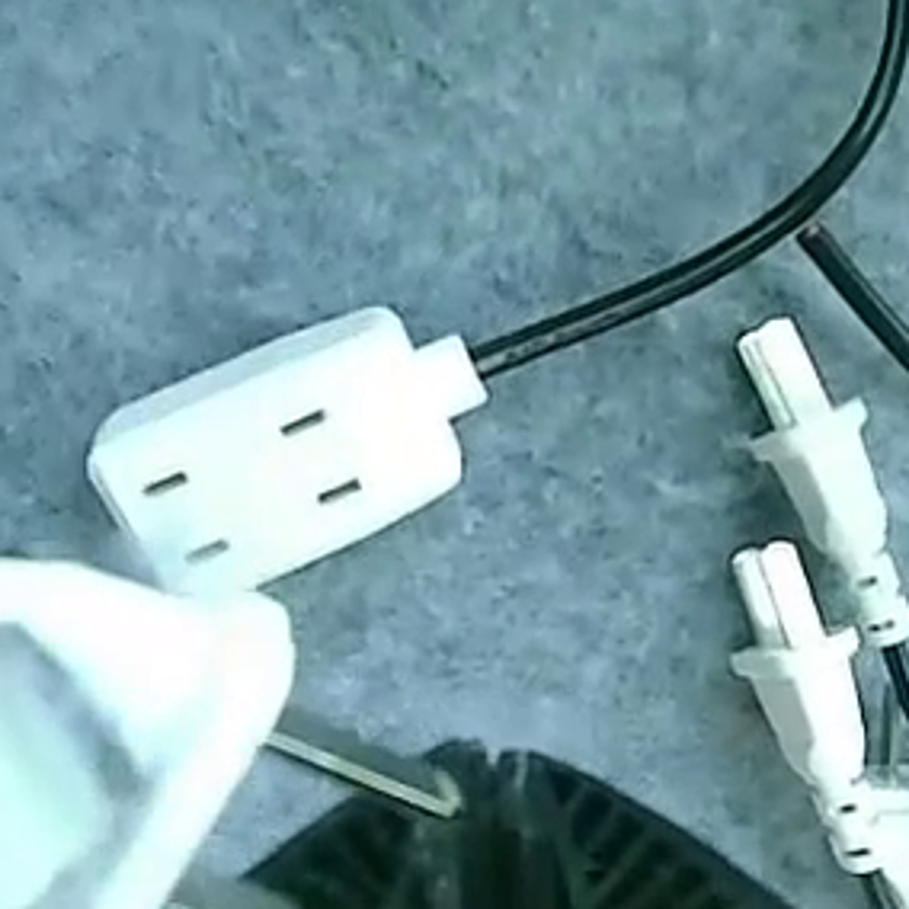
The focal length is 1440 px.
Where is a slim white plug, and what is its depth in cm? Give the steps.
Pixel: (814, 456)
Edges: (749, 332), (897, 576)
Size in pixels = sqrt((897 - 749)^2 + (576 - 332)^2) = 285 px
Physical size ≈ 4.5 cm
Distance from the camera = focal length * physical size / size in pixels = 1440 * 4.5 / 285 = 22.7 cm
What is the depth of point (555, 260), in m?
0.24
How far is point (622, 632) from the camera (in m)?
0.24
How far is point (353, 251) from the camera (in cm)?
23.5
